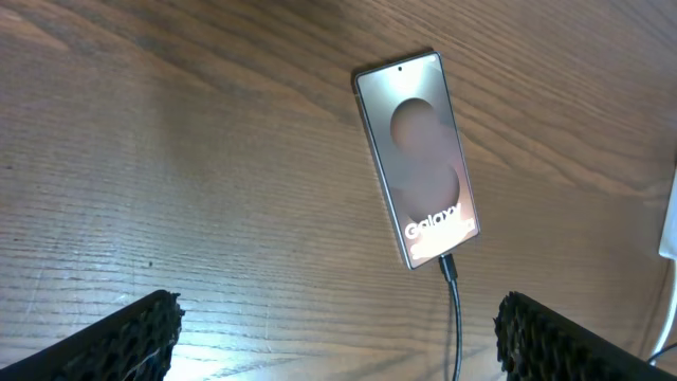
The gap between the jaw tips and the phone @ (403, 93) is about 20.2 cm.
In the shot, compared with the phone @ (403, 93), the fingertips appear lower.
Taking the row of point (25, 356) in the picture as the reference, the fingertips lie above it.
